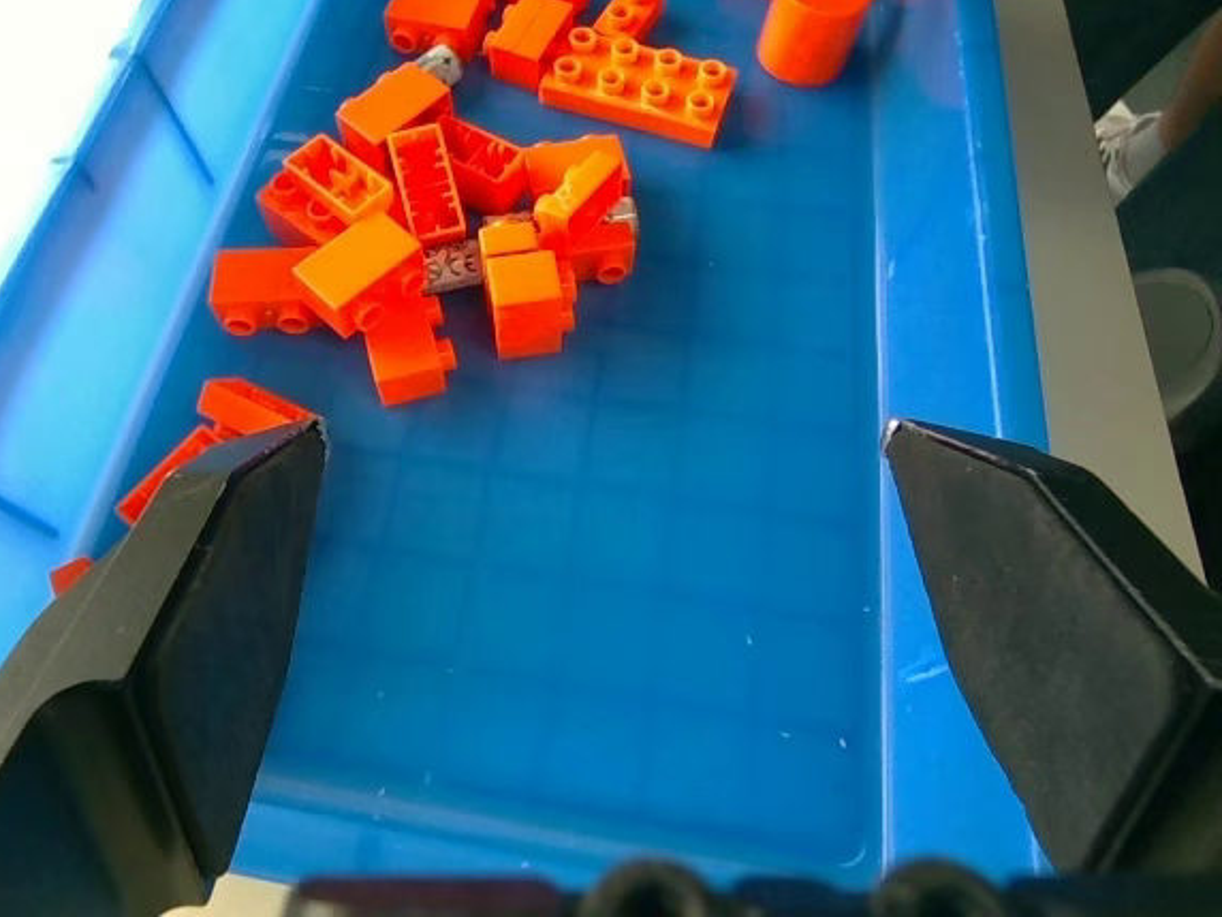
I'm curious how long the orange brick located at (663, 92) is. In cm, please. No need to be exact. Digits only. 6
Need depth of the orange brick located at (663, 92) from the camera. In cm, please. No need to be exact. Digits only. 26
